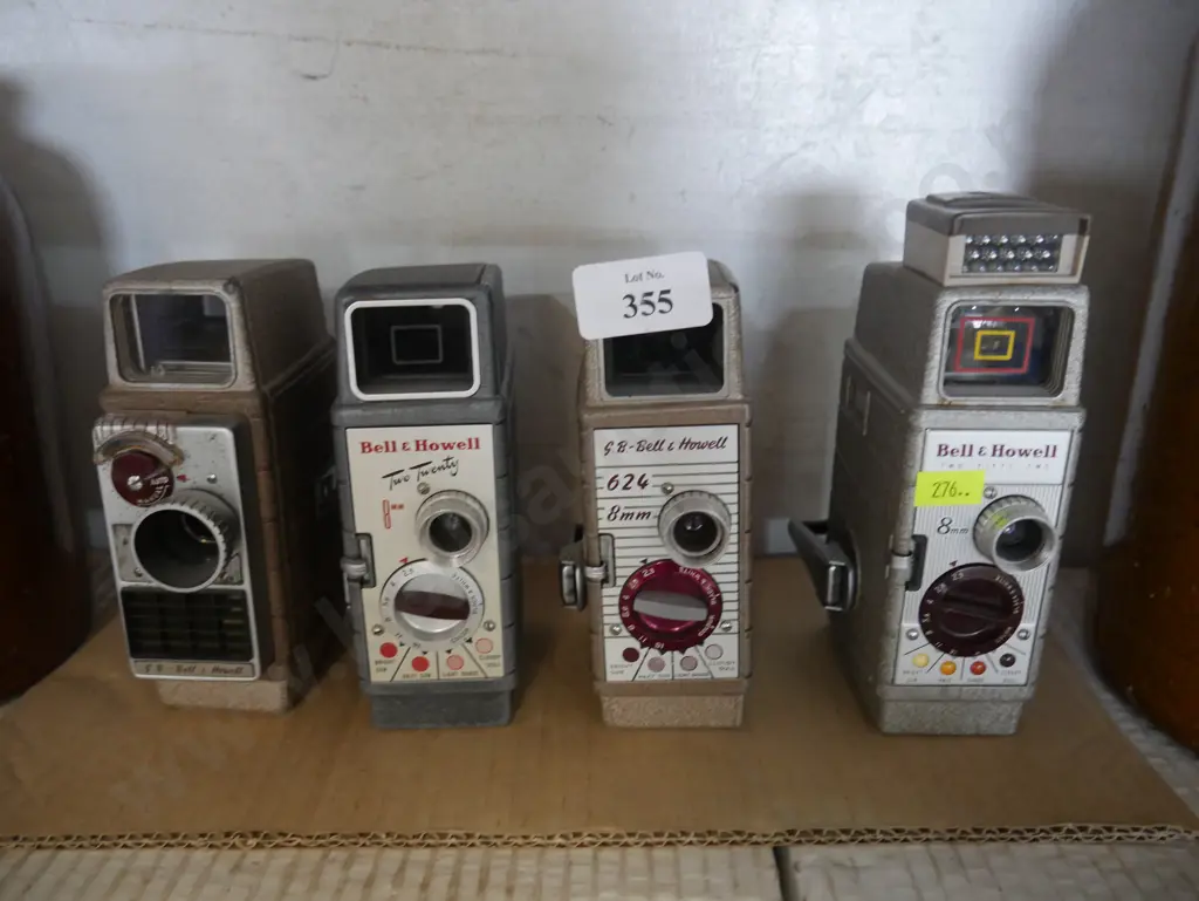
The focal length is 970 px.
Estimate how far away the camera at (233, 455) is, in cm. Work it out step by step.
Edges: (208, 260), (222, 707)
True span ≈ 15.8 cm
Apparent span = √((222 - 208)² + (707 - 260)²) = 447 px
Distance from the camera = focal length × true span / apparent span = 970 × 15.8 / 447 = 34.3 cm
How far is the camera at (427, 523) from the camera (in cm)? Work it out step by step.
Edges: (415, 267), (438, 728)
True span ≈ 15.9 cm
Apparent span = √((438 - 415)² + (728 - 267)²) = 462 px
Distance from the camera = focal length × true span / apparent span = 970 × 15.9 / 462 = 33.4 cm
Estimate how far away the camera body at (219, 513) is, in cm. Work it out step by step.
Edges: (207, 259), (224, 707)
True span ≈ 15.8 cm
Apparent span = √((224 - 207)² + (707 - 259)²) = 448 px
Distance from the camera = focal length × true span / apparent span = 970 × 15.8 / 448 = 34.2 cm
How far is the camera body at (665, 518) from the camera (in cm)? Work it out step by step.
Edges: (656, 256), (656, 726)
True span ≈ 16.2 cm
Apparent span = 726 - 256 = 470 px
Distance from the camera = focal length × true span / apparent span = 970 × 16.2 / 470 = 33.4 cm
